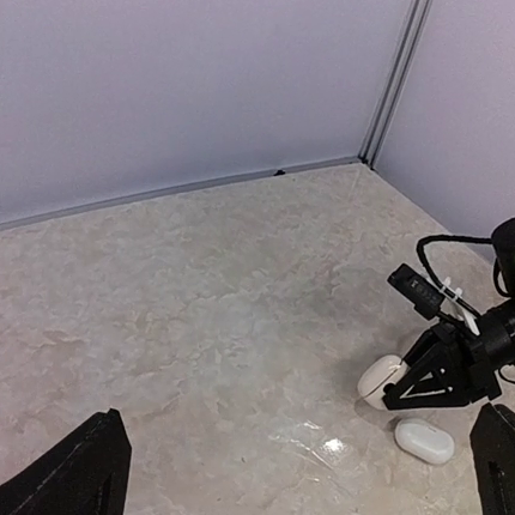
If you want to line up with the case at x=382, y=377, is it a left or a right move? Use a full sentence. Horizontally, the case at x=382, y=377 is offset from the gripper to the right.
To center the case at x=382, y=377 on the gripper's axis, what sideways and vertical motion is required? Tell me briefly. Shift 8.4cm right and 20.8cm down.
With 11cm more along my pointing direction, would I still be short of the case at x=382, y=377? Yes.
